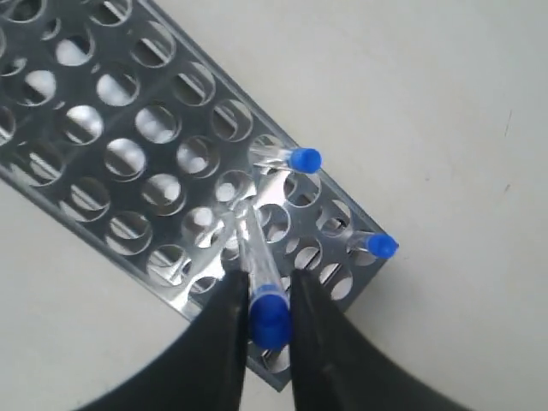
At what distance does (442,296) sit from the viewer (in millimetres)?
367

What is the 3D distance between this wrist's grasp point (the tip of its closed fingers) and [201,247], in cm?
10.9

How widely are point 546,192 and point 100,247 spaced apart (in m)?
0.380

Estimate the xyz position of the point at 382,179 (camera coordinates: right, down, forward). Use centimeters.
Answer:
(8.9, -0.7, 34.3)

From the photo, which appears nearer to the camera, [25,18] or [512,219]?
[25,18]

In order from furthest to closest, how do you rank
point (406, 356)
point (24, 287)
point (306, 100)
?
point (406, 356), point (306, 100), point (24, 287)

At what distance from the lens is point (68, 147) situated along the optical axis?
0.198 metres

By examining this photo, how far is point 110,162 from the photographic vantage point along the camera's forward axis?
0.681 ft

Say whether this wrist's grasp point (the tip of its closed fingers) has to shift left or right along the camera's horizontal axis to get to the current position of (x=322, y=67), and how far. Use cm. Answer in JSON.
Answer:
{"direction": "right", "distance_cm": 3.8}

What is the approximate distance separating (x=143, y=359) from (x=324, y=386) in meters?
0.271

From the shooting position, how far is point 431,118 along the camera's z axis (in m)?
0.349

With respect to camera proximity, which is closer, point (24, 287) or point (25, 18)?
point (25, 18)

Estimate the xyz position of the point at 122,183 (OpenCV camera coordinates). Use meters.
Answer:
(-0.074, -0.002, 0.208)

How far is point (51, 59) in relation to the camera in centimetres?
19.2

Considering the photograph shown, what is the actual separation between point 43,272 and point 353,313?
9.08 inches

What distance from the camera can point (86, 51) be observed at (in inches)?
7.76

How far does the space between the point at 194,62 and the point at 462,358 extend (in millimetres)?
342

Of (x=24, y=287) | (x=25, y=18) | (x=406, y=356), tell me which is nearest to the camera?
(x=25, y=18)

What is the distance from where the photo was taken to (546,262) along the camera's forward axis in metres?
0.395

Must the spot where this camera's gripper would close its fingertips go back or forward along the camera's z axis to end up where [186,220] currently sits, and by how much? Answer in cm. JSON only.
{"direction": "forward", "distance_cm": 10.0}

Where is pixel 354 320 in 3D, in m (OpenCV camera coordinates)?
(0.067, 0.109, 0.347)

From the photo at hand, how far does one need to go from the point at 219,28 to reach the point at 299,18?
0.060 meters

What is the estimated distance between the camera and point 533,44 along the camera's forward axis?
1.212ft

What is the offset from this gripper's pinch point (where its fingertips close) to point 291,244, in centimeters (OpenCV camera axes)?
(1.1, 0.0, 11.5)

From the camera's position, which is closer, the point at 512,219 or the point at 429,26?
the point at 429,26

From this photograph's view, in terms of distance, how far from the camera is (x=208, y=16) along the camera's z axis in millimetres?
293

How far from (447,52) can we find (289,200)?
21.2 cm
